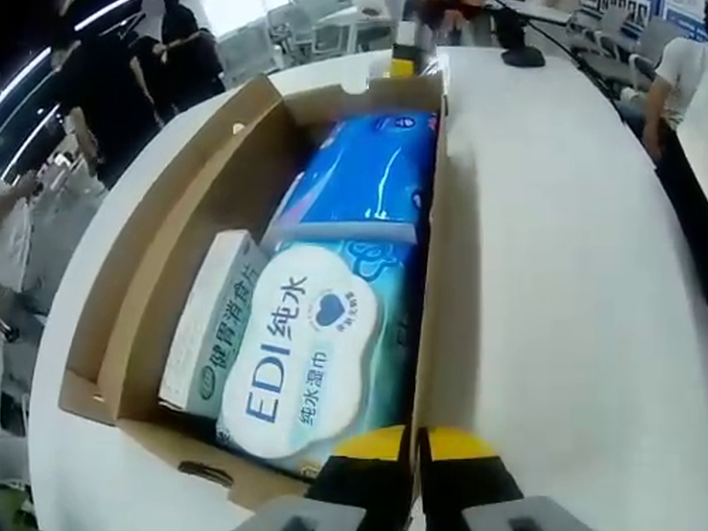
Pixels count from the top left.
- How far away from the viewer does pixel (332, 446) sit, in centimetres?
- 10.8 cm
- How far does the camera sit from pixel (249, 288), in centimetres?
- 18.8 cm
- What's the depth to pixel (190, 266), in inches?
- 6.8 in
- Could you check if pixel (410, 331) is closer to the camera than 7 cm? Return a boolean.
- False
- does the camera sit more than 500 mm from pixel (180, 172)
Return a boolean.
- False
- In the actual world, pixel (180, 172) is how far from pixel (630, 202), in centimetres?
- 49.0 cm
